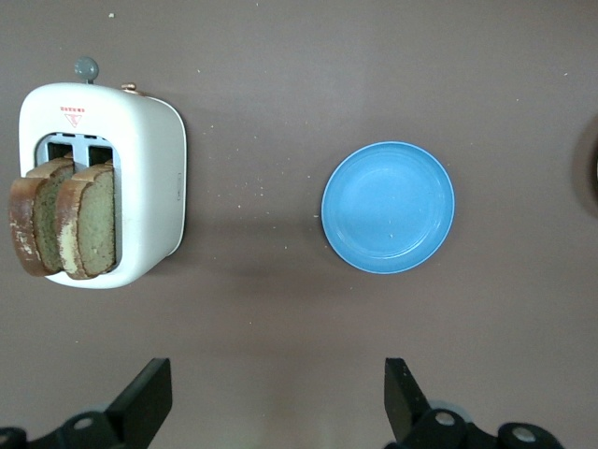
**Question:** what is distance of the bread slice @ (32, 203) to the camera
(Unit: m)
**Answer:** 0.314 meters.

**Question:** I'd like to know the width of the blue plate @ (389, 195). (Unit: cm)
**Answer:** 19.7 centimeters.

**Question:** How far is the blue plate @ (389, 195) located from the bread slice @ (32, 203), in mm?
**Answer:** 436 millimeters.

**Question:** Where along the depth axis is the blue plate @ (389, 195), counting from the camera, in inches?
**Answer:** 21.5 inches.

